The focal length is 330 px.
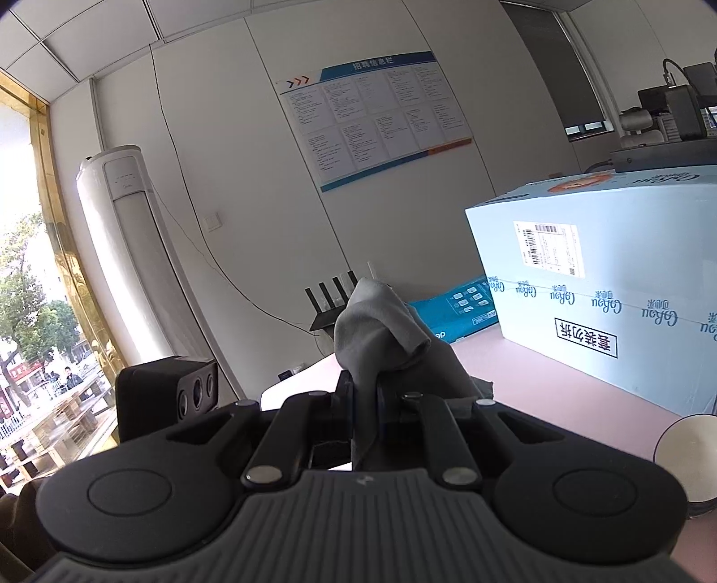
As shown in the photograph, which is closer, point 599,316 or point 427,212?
point 599,316

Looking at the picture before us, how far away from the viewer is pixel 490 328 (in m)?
0.72

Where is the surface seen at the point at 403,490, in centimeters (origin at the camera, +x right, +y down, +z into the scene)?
(0.7, 3.4, 5.2)

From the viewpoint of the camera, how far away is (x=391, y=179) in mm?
1943

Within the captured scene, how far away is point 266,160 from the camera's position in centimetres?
171.1

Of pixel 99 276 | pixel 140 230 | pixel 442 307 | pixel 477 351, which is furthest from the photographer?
pixel 99 276

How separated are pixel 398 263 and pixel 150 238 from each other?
4.547ft

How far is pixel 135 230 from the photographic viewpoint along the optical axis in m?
1.11

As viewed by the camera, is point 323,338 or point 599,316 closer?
point 599,316

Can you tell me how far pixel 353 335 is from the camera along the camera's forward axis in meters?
0.15

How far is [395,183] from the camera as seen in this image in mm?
1951

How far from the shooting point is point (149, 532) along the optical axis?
0.04 m

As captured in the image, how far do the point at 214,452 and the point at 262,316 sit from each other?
181.5 cm

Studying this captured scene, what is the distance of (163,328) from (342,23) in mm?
2168

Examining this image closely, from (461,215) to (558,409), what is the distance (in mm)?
1899

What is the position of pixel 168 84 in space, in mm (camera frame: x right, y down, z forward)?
(-1169, -1282, 1453)

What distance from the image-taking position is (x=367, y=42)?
177.2 cm

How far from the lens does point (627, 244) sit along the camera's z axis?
27.8cm

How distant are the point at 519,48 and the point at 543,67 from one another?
34.3cm

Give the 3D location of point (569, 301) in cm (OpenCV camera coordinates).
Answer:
(29.9, 0.7, 41.6)

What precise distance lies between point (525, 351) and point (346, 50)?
212.0 cm

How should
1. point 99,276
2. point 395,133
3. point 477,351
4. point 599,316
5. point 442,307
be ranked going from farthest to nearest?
point 395,133, point 99,276, point 442,307, point 477,351, point 599,316

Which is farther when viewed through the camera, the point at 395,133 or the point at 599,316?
the point at 395,133
